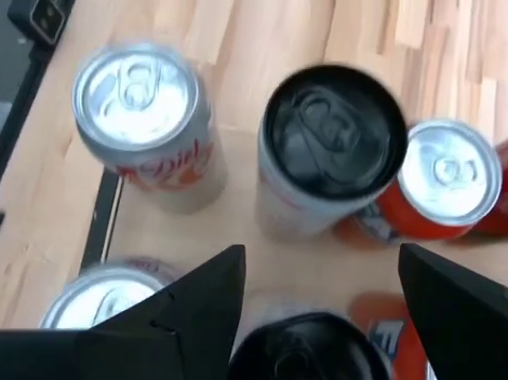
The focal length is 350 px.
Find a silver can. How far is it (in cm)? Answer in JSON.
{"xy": [115, 285], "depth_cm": 14.0}
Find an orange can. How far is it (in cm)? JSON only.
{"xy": [439, 198], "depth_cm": 16.7}
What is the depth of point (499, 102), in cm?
50.2
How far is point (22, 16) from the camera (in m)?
0.384
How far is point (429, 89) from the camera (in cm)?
49.0
